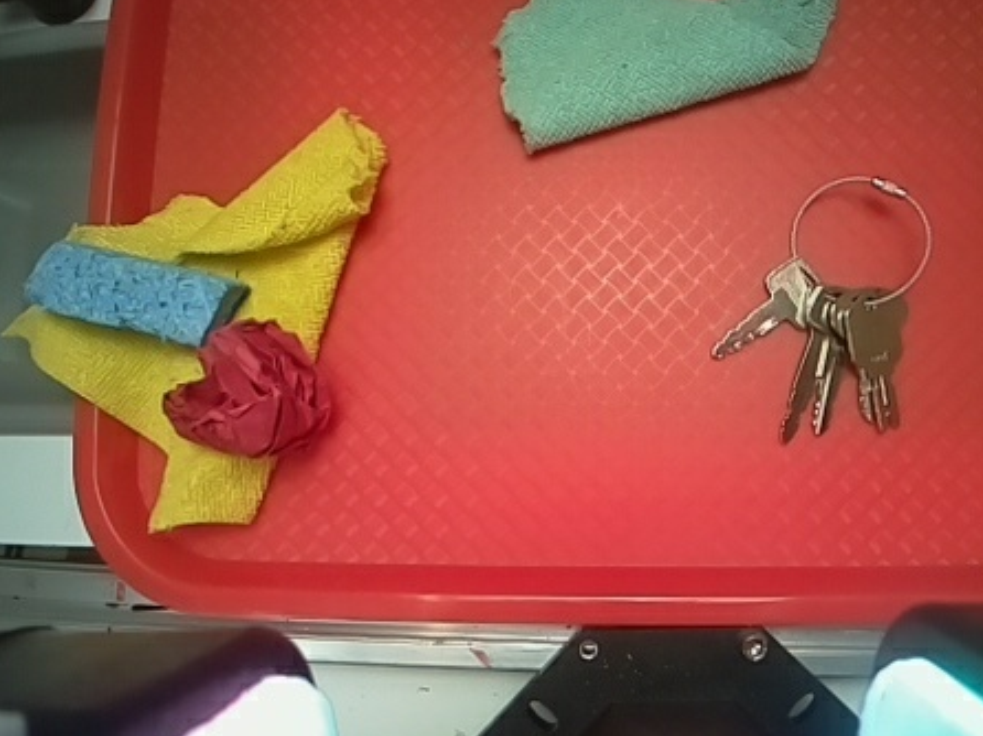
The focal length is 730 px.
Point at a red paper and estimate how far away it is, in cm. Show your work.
Position in the image: (252, 388)
Endpoints: (217, 451), (296, 340)
Span in pixels = √((296 - 217)² + (451 - 340)²) = 136 px
True span ≈ 4.6 cm
Depth = focal length · true span / span in pixels = 730 · 4.6 / 136 = 24.7 cm
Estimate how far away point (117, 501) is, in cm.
26.9
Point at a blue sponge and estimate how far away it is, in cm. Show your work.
Position in the image: (133, 287)
Endpoints: (33, 270), (230, 318)
Span in pixels = √((230 - 33)² + (318 - 270)²) = 203 px
True span ≈ 7.2 cm
Depth = focal length · true span / span in pixels = 730 · 7.2 / 203 = 25.9 cm
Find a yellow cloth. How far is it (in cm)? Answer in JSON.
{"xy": [294, 223], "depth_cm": 26.0}
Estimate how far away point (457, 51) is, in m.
0.288
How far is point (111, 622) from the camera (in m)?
0.276
